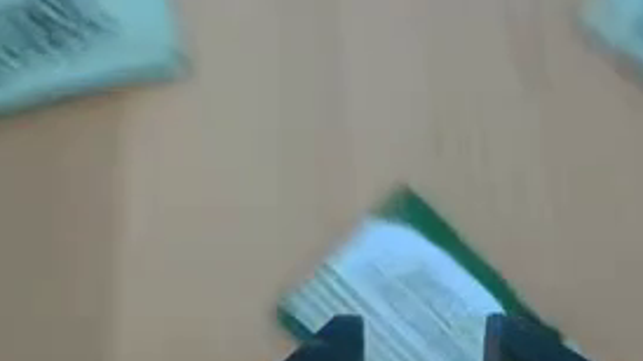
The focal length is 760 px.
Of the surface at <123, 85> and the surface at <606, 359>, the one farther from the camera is the surface at <123, 85>.
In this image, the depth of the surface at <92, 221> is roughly 167 mm.
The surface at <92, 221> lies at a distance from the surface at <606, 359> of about 113 mm.
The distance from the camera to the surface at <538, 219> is 161 mm.
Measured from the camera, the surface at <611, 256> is 157 mm away.
